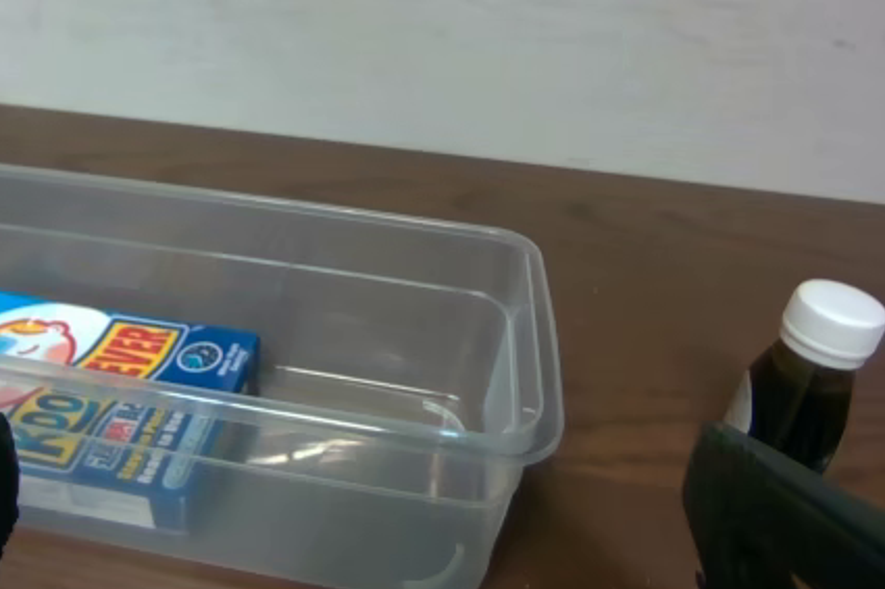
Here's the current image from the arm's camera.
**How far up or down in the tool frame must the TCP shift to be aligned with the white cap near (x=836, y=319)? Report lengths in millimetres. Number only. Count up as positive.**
-58

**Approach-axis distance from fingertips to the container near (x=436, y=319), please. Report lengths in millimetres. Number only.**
206

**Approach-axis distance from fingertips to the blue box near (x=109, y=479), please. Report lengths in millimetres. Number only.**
109

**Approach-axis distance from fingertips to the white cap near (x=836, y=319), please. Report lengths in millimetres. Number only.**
132

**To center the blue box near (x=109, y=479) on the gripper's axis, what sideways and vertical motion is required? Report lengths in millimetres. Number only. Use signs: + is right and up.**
[-87, -111]

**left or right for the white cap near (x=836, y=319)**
right

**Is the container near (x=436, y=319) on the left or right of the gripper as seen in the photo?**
right

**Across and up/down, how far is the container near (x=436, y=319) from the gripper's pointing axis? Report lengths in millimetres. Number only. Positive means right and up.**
[40, -105]

